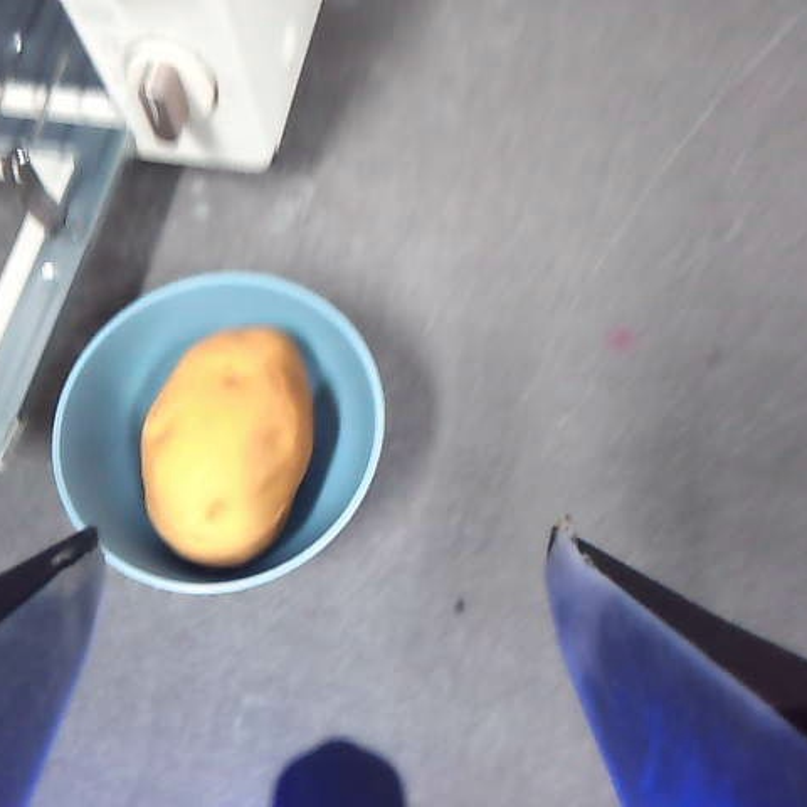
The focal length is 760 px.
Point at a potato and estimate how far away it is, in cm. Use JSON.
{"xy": [231, 441], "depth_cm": 26.7}
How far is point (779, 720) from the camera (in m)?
0.07
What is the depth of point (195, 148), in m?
0.34
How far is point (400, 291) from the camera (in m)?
0.34
